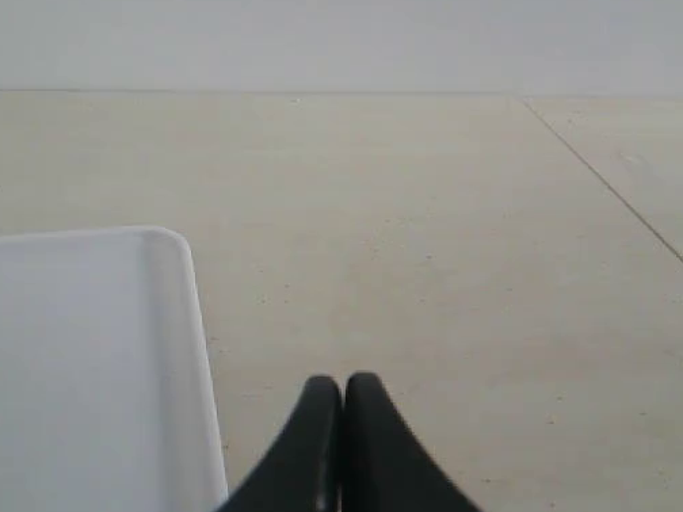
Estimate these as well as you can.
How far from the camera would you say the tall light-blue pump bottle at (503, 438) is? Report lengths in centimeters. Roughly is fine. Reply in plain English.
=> I can't find the tall light-blue pump bottle in this picture.
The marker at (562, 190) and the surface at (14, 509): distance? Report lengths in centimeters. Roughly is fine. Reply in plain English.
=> I can't tell, because I don't see any marker.
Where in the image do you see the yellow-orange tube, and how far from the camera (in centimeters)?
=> The camera can't see the yellow-orange tube from here.
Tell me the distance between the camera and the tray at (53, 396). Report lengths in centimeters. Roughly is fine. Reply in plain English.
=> Estimated at 34 centimeters.
